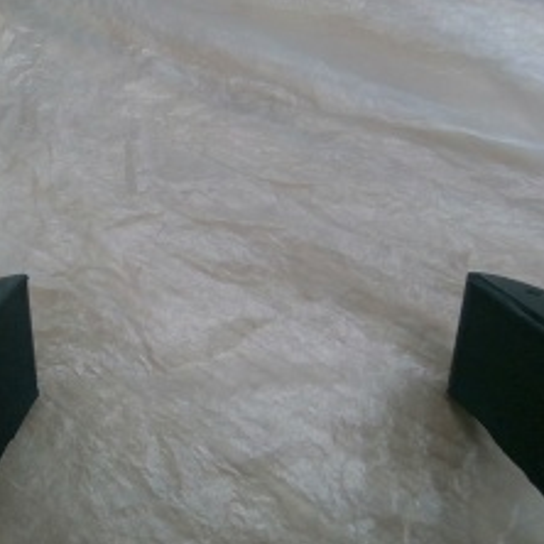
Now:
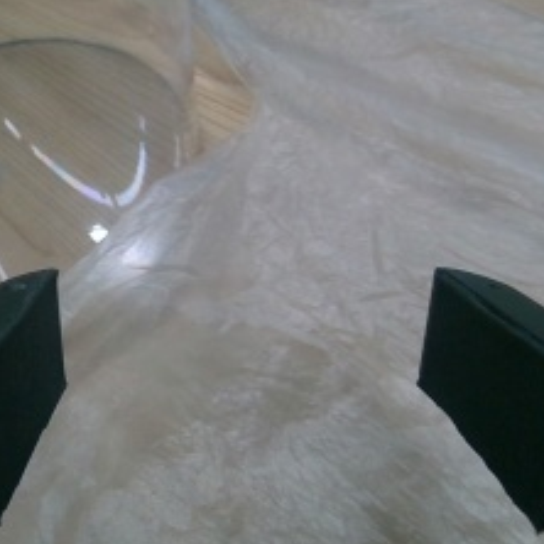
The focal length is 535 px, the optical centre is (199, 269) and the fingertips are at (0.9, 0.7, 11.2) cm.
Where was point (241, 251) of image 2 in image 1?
out of view
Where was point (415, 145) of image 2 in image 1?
[176, 49]
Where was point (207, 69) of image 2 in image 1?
out of view
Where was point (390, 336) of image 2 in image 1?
[149, 266]
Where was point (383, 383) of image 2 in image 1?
[145, 323]
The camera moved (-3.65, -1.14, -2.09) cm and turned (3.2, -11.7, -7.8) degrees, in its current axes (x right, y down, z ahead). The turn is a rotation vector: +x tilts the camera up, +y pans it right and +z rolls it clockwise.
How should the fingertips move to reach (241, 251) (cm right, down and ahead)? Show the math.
In image 1: out of view, so can't triangulate
Estimated depth ≈ 15.3 cm
Right of the camera = (x - centre x) * depth / focal length = (241 - 199) * 15.3 / 535 = 1.2 cm
Down from the camera = (y - centre y) * depth / focal length = (251 - 269) * 15.3 / 535 = -0.5 cm
Offset = (right, down, depth) - fingertips = (1.2, -0.5, 15.3) - (0.9, 0.7, 11.2) = (0.3, -1.2, 4.1) cm
Between the fingers? no
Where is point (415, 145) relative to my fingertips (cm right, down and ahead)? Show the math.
In image 1: (176, 49)
Lens distortion: small
Corrected for the turn = (176, 49) rotated by (-3.2, 11.7, 7.8) degrees = (313, 86)
Parallax in x = 313 - 415 = -102 px
Pixels from centre = 313 - 199 = 114 px
Depth = (focal length * move right - pixels from centre * move ahead) / parallax = (535 * (-3.65) - 114 * (-2.09)) / (-102) = (-1952.75 - (-238.26)) / (-102) = -1714.49 / (-102) = 16.8 cm
Right of the camera = (x - centre x) * depth / focal length = (415 - 199) * 16.8 / 535 = 6.8 cm
Down from the camera = (y - centre y) * depth / focal length = (145 - 269) * 16.8 / 535 = -3.9 cm
Offset = (right, down, depth) - fingertips = (6.8, -3.9, 16.8) - (0.9, 0.7, 11.2) = (5.9, -4.6, 5.6) cm
Between the fingers? no
